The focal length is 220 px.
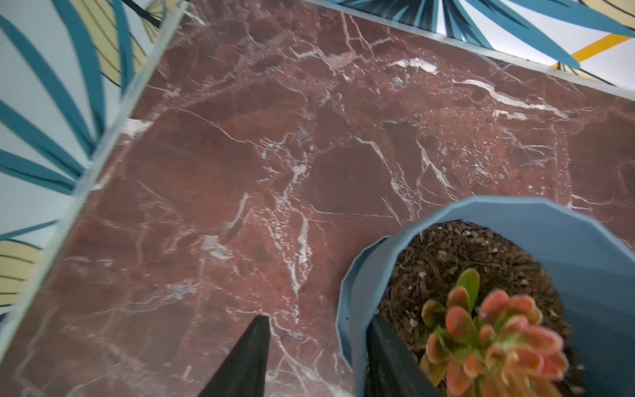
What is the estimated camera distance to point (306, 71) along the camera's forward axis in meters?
0.254

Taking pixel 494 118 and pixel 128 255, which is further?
pixel 494 118

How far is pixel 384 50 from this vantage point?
0.262m

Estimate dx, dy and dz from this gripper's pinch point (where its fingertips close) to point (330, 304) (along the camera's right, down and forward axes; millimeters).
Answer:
(12, 42, 110)

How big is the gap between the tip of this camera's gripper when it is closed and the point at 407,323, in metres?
0.053

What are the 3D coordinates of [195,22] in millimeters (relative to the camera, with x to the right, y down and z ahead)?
(-145, -196, 265)

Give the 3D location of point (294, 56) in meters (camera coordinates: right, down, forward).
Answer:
(-0.026, -0.153, 0.257)

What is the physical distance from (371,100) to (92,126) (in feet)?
1.099

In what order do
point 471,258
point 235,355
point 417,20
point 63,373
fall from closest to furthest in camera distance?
point 235,355
point 471,258
point 63,373
point 417,20

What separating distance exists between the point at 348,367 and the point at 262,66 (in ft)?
0.984

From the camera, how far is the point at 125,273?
208 mm

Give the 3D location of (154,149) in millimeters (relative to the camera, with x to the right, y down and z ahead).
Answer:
(-170, -47, 232)

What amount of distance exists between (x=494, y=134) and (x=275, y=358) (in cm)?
30.8

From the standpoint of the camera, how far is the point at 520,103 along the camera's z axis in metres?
0.252

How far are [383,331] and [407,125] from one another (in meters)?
0.215

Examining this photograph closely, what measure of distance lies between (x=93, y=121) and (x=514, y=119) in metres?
0.491

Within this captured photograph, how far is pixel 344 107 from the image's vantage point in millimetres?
246

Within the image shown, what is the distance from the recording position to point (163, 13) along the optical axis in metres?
0.315

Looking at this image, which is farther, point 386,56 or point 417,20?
point 417,20

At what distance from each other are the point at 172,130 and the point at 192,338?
19.3 cm

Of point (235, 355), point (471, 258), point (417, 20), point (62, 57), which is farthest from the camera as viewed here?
point (417, 20)

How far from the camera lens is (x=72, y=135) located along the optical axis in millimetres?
252

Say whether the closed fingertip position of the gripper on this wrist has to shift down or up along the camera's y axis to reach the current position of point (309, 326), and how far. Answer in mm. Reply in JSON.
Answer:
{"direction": "down", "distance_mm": 59}

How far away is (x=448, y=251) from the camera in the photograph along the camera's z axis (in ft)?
0.427

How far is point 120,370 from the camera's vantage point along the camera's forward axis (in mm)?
192

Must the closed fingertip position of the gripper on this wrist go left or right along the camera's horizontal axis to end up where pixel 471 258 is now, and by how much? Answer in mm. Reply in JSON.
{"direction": "right", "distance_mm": 90}
